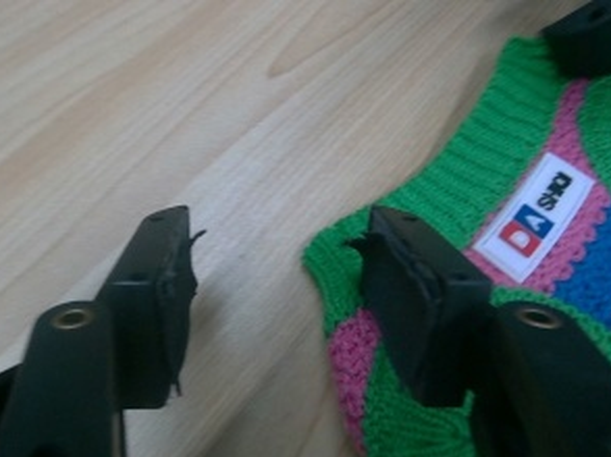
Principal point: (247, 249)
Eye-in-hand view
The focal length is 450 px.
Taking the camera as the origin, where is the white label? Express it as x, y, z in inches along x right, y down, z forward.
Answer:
(2.8, -0.1, 4.5)
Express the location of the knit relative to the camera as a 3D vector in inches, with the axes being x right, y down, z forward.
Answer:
(3.5, 0.2, 4.4)
